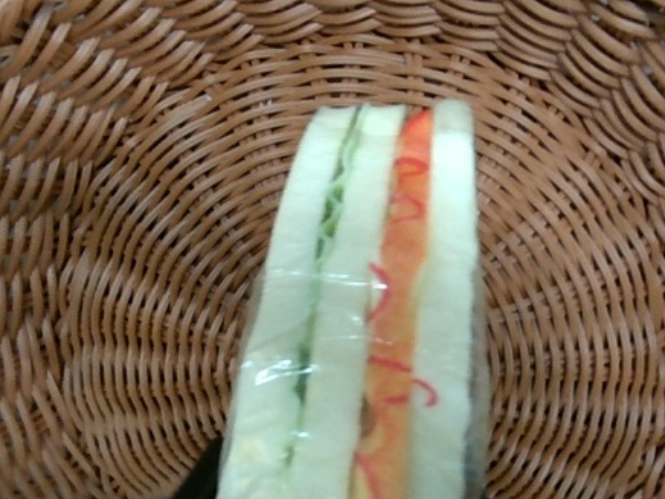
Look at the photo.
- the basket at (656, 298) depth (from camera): 0.186 m.
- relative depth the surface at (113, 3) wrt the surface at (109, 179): -0.043 m.
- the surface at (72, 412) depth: 0.226 m.
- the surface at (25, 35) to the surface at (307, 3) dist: 0.077 m.
